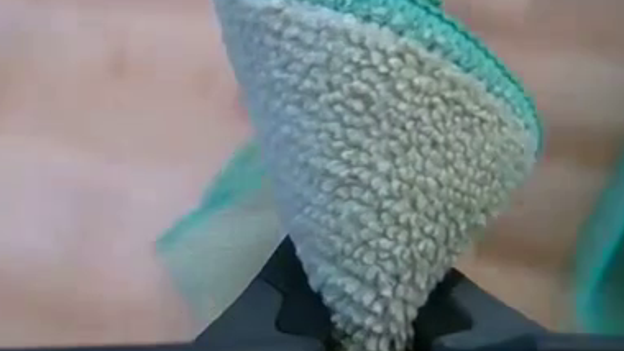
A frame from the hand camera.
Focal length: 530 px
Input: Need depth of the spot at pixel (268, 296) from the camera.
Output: 2.8 inches
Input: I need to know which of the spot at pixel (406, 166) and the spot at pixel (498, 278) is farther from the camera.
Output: The spot at pixel (498, 278)
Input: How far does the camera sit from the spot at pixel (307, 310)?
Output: 2.7 inches
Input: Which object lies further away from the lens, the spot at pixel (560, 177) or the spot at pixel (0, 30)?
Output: The spot at pixel (0, 30)
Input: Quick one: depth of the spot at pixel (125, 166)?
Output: 10.0 inches
